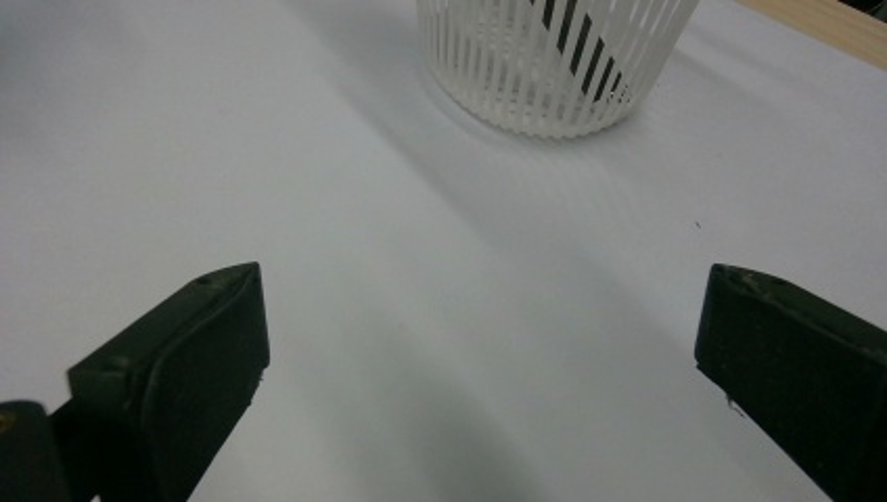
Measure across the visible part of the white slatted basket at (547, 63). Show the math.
Physical span ≈ 10.7 cm
Opposite edges: (431, 69), (660, 69)
Apparent span = 660 - 431 = 229 px
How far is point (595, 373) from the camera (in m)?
0.164
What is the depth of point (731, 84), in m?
0.243
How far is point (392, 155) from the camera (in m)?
0.220
